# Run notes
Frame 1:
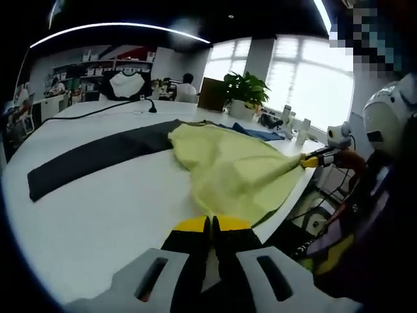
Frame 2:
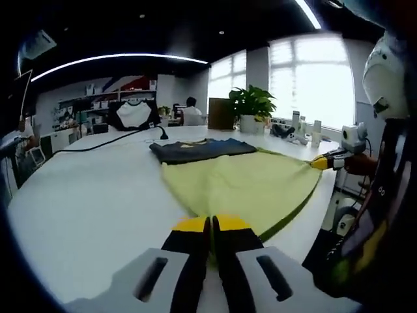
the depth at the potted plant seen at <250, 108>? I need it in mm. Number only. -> 930
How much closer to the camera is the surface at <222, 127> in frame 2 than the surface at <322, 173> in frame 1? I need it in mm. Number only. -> 598
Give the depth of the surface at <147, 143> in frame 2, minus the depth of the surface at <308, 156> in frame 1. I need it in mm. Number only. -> 148
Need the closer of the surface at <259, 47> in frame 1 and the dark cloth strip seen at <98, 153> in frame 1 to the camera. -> dark cloth strip seen at <98, 153> in frame 1
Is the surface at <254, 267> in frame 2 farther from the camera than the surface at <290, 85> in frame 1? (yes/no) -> No.
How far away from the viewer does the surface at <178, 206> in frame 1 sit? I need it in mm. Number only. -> 140
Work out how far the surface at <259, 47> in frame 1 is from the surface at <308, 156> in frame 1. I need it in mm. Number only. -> 3159
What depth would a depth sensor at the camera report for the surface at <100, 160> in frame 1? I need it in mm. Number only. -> 163
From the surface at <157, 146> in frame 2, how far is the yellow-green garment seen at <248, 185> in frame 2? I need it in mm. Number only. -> 267
